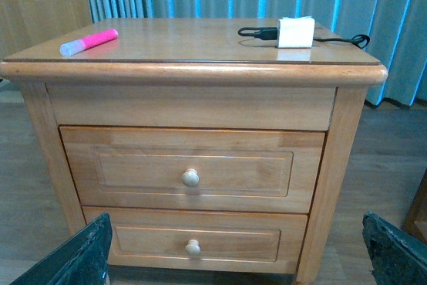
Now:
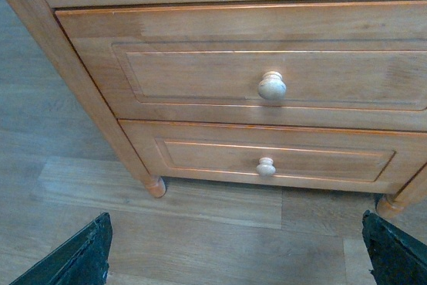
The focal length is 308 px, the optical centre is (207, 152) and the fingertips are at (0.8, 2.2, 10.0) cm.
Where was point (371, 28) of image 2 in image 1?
[240, 144]
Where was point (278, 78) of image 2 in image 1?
[194, 172]
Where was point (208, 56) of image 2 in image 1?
[151, 158]
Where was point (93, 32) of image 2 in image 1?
[81, 139]
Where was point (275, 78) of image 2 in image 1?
[192, 172]
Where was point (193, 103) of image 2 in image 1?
[139, 192]
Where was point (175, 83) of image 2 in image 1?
[128, 176]
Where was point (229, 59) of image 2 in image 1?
[164, 160]
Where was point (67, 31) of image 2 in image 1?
[63, 138]
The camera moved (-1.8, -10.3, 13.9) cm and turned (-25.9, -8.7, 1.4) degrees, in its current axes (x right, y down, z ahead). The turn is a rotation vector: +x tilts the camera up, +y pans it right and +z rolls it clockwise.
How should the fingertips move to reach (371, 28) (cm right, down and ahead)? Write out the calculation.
Same point in image 1: (240, 144)
Lens distortion: small
With the camera's turn undone = (240, 144) rotated by (25.9, 8.7, -1.4) degrees = (295, -12)
Shift in x = 295 - 371 = -76 px
Pixels from centre = 295 - 207 = 88 px
Depth = (focal length * move right - pixels from centre * move ahead) / shift = (308 * (-1.8) - 88 * 13.9) / (-76) = (-554.4 - 1223.2) / (-76) = -1777.6 / (-76) = 23.4 cm
Right of the camera: about 12.7 cm
Down from the camera: about -9.4 cm
From the fingertips = (right, down, depth) - fingertips = (12.7, -9.4, 23.4) - (0.8, 2.2, 10.0) = (11.9, -11.6, 13.4) cm
Between the fingers? no
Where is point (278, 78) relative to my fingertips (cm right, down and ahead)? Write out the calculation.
Same point in image 1: (194, 172)
Lens distortion: small
With the camera's turn undone = (194, 172) rotated by (25.9, 8.7, -1.4) degrees = (241, 26)
Shift in y = 26 - 78 = -52 px
Pixels from centre = 26 - 152 = -126 px
Depth = (focal length * move down - pixels from centre * move ahead) / shift = (308 * (-10.3) - (-126) * 13.9) / (-52) = (-3172.4 - (-1751.4)) / (-52) = -1421 / (-52) = 27.3 cm
Right of the camera = (x - centre x) * depth / focal length = (278 - 207) * 27.3 / 308 = 6.3 cm
Down from the camera = (y - centre y) * depth / focal length = (78 - 152) * 27.3 / 308 = -6.6 cm
From the fingertips = (right, down, depth) - fingertips = (6.3, -6.6, 27.3) - (0.8, 2.2, 10.0) = (5.5, -8.8, 17.3) cm
Between the fingers? no
